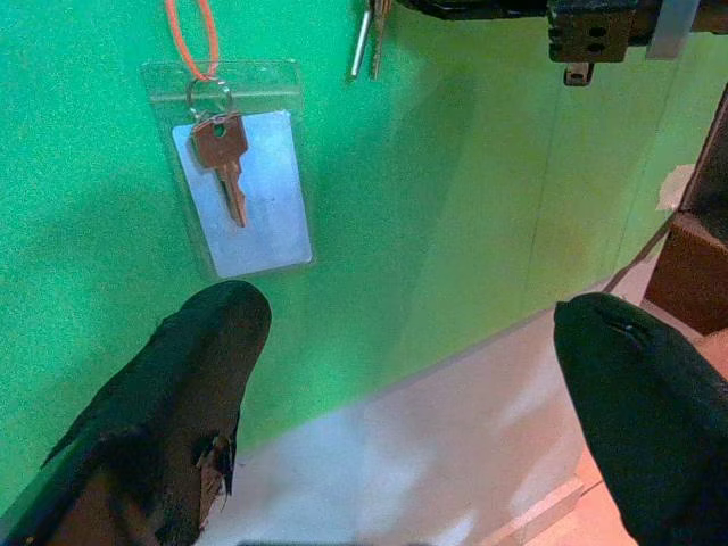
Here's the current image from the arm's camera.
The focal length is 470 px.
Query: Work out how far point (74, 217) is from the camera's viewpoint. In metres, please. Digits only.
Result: 0.182
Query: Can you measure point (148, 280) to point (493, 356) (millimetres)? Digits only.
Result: 284
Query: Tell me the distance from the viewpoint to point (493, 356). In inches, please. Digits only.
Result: 15.5
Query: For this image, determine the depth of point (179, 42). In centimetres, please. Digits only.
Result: 16.7
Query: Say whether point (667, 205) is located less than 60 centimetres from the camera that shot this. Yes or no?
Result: yes
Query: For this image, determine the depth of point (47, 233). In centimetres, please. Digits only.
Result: 18.0
